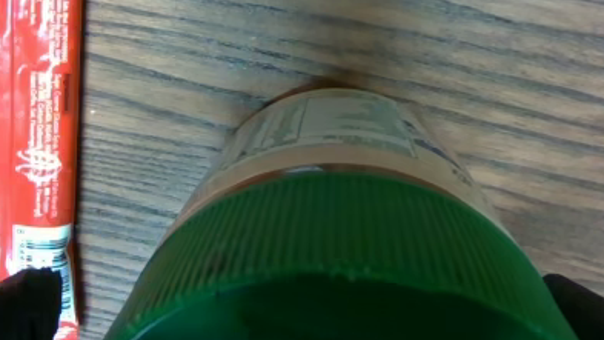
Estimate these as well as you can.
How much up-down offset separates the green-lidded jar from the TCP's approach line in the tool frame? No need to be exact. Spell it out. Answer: up: three centimetres
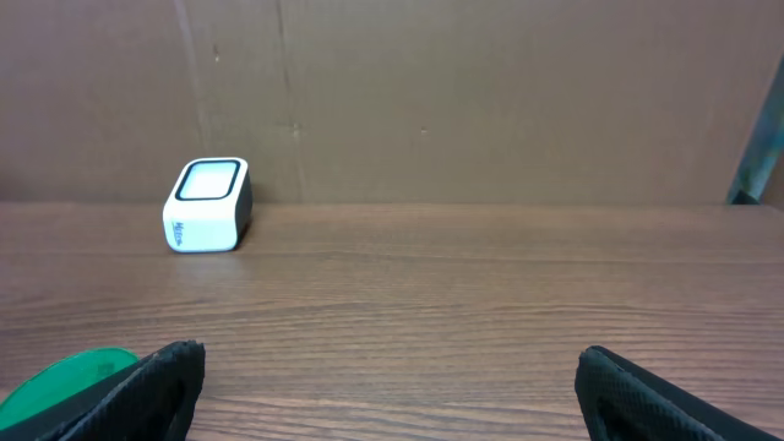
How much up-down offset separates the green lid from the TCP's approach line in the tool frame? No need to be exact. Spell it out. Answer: down: ten centimetres
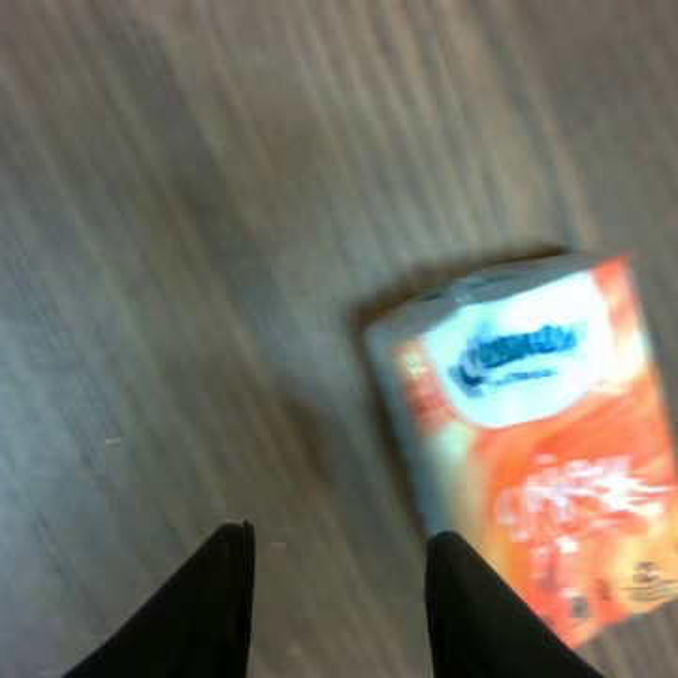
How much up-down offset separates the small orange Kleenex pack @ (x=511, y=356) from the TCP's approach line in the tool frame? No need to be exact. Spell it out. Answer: up: two centimetres
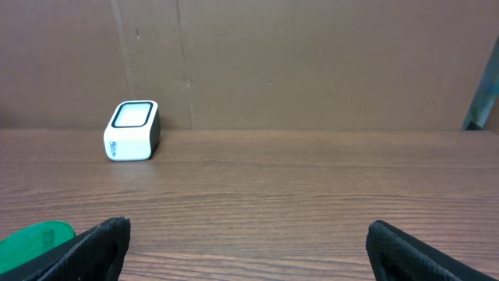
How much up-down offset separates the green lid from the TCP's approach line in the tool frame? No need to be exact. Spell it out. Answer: down: ten centimetres
